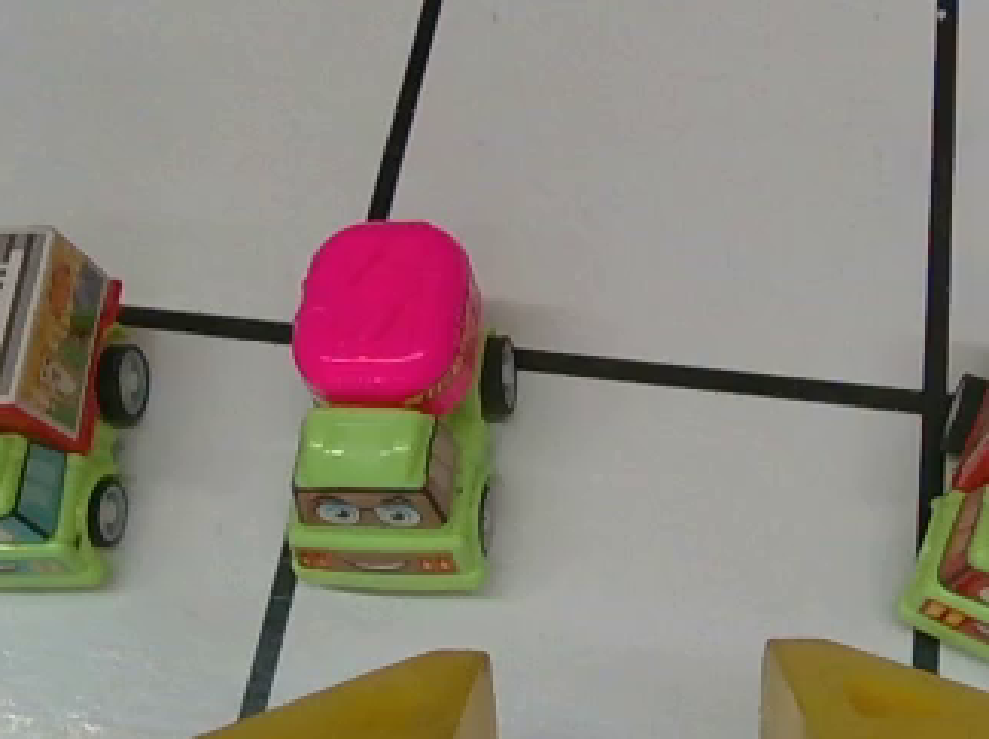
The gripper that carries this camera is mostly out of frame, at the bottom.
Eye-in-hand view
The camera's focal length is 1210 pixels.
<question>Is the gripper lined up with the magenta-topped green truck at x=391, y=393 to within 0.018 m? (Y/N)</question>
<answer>N.</answer>
